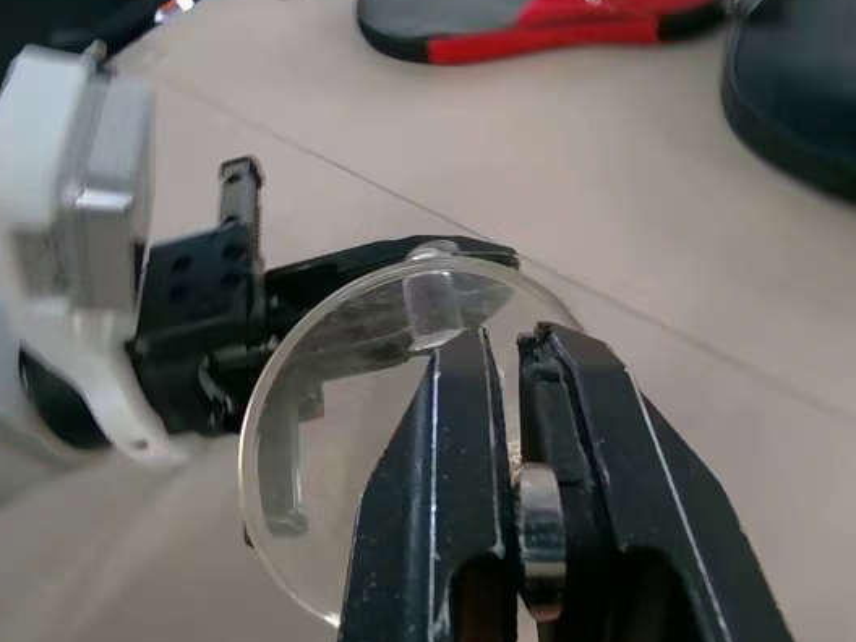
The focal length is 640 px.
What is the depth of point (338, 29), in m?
0.496
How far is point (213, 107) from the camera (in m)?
0.460
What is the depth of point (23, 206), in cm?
12.4
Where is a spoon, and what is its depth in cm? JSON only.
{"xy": [540, 552], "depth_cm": 5.8}
